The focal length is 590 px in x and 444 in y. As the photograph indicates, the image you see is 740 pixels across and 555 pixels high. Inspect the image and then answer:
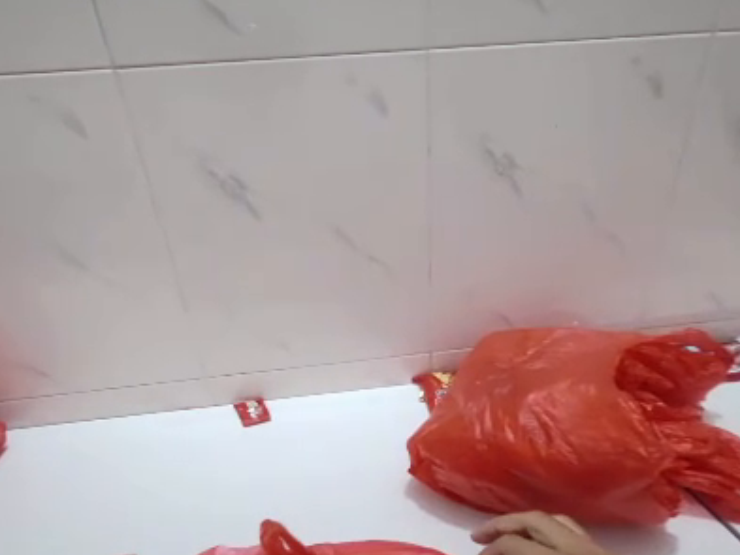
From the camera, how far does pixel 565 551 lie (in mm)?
340

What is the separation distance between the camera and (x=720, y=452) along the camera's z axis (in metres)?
0.49

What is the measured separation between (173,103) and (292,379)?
0.40 metres

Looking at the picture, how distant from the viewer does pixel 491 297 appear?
26.05 inches

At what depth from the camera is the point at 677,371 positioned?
1.798 feet

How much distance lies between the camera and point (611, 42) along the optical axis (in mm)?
531

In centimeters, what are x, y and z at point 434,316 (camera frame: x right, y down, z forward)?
(7.1, 5.8, 66.0)

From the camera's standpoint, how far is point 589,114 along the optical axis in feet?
1.83

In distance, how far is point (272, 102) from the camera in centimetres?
49.9

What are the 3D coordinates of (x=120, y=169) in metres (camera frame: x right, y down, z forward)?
(-0.214, -0.121, 0.505)

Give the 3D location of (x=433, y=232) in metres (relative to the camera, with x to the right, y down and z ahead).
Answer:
(0.062, -0.059, 0.598)

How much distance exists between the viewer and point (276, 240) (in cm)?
56.8

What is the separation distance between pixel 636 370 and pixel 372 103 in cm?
38.6

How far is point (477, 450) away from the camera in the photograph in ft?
1.45
